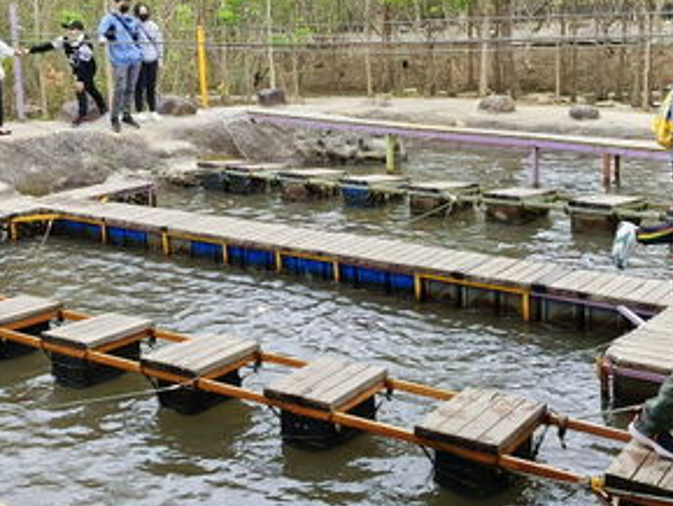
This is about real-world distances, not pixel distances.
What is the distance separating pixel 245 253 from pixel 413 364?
3.61 metres

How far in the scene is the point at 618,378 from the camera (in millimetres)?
6179

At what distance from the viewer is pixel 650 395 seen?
604 centimetres

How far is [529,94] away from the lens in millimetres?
25050

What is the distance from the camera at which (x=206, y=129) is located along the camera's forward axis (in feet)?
53.9

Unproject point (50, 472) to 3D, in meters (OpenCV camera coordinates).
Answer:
(-1.71, 1.29, 5.64)

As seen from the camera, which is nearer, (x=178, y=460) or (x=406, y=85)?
(x=178, y=460)

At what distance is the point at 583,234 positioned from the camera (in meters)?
11.1

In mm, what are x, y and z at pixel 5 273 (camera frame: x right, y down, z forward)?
(-3611, 211, 10143)

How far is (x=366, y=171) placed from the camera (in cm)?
1666

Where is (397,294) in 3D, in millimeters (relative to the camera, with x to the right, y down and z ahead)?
(600, 400, 9052)

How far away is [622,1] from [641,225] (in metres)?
21.8

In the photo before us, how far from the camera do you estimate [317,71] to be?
88.5 feet

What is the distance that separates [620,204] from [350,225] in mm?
3498

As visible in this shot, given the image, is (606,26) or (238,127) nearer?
(238,127)

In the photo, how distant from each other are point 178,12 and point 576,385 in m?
17.4

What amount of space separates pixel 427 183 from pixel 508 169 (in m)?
3.95

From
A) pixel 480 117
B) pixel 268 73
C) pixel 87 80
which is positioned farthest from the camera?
pixel 268 73

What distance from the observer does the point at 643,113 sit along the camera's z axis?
19278 mm

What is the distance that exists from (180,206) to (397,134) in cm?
373

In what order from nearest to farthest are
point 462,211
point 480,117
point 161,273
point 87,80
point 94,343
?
point 94,343
point 161,273
point 462,211
point 87,80
point 480,117

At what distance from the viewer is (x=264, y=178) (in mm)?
14257

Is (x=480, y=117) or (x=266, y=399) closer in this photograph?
(x=266, y=399)
